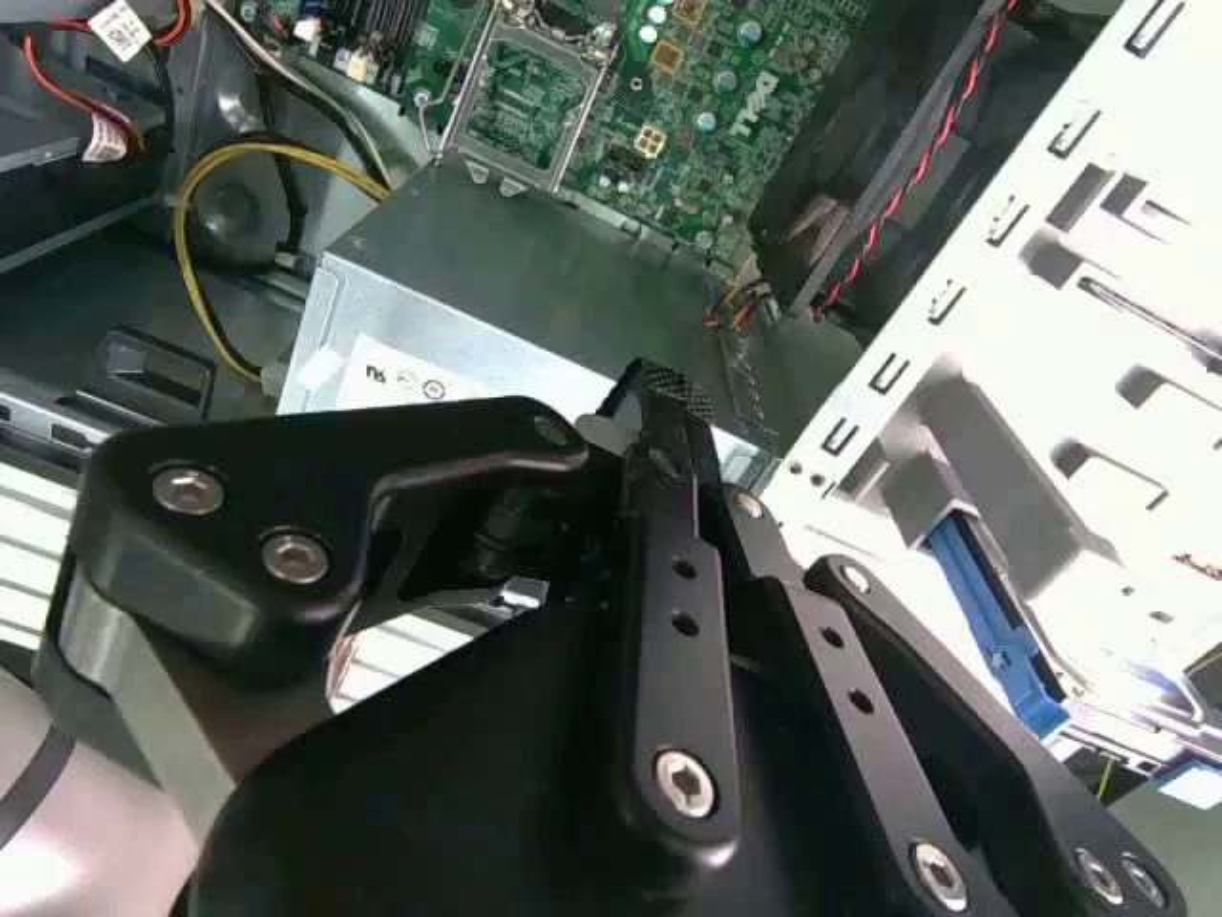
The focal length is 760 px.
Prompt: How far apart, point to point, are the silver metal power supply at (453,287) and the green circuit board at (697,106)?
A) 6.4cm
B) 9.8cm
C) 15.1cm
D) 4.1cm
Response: C

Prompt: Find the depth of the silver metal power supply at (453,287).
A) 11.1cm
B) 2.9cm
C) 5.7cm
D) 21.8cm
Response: D

